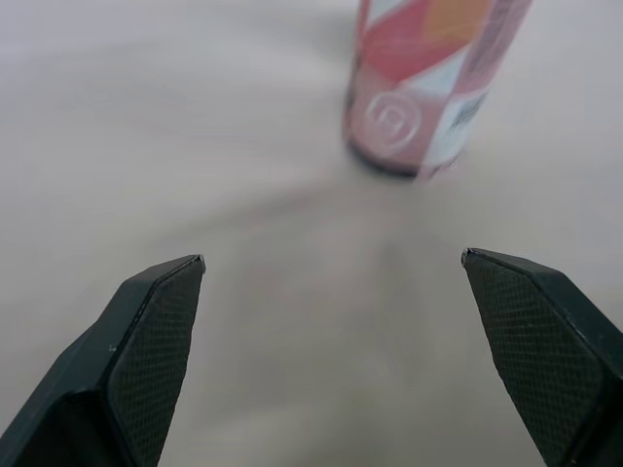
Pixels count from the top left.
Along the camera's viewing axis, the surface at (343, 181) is 17 centimetres out.
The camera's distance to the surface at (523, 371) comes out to 8 centimetres.
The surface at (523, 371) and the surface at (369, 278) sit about 7 centimetres from each other.
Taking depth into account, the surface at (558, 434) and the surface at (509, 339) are 2 centimetres apart.
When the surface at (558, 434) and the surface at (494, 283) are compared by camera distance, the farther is the surface at (494, 283).
